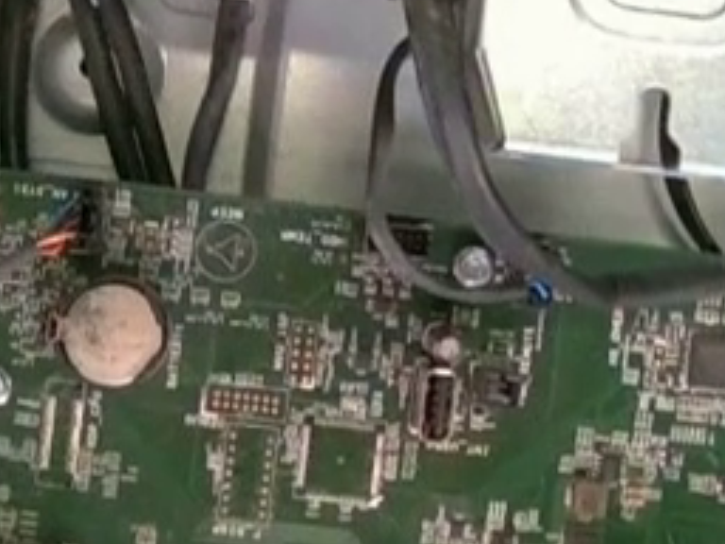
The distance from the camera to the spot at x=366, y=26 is 0.242m.
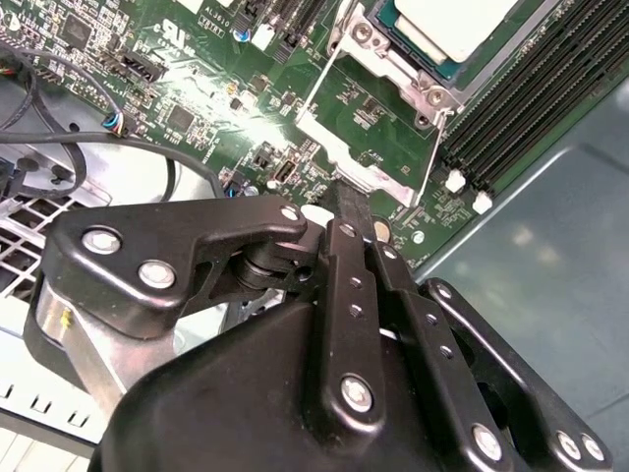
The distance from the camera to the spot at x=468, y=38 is 0.170m.
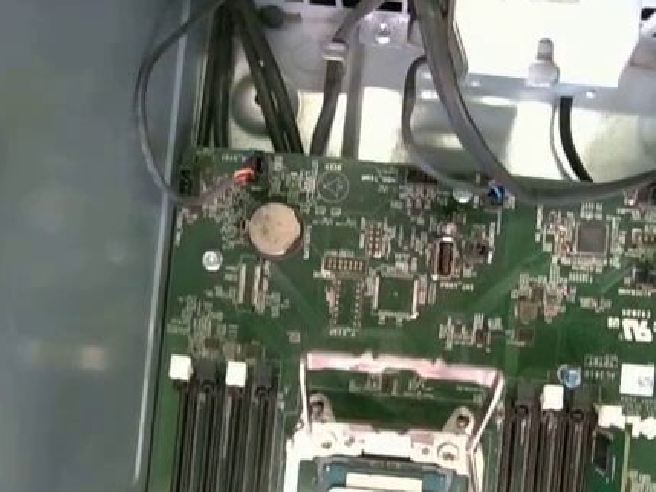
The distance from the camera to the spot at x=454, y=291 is 0.232m.
